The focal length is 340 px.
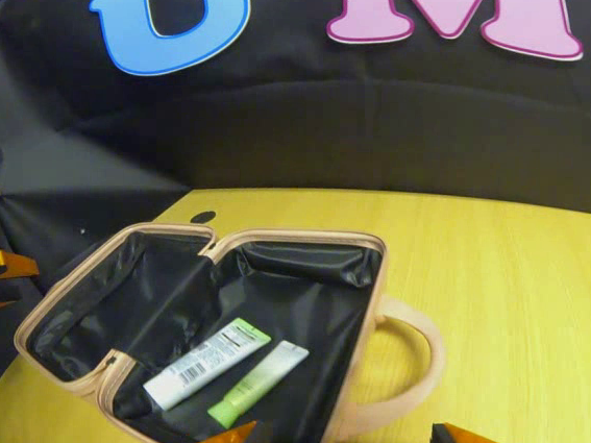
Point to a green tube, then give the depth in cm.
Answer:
(256, 384), 28.5 cm

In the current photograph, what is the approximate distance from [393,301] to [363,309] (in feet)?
0.149

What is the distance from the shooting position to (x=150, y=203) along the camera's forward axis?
78.0cm

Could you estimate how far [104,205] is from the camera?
28.29 inches

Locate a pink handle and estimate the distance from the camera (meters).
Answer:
[415, 361], 0.293 meters

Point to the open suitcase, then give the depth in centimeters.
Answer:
[305,313], 38.1 centimeters

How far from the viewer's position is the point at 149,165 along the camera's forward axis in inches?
28.21

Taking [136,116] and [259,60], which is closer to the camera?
[259,60]

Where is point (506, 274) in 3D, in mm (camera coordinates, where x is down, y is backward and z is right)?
(70, -383, 283)

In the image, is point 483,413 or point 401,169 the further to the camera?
point 401,169

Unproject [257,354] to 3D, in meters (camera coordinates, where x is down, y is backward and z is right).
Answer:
(0.161, -0.334, -0.044)

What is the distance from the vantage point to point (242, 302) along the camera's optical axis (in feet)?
1.376

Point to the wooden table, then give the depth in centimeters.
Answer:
[559, 340], 26.6 centimeters

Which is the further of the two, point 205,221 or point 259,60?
point 205,221

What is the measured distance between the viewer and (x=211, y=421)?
0.265 meters

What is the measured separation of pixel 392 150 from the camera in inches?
21.37

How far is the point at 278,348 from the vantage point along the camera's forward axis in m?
0.329

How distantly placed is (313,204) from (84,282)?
0.439 meters

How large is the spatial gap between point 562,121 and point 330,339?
1.656ft

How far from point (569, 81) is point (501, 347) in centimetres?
45.0

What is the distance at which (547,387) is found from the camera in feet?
0.721
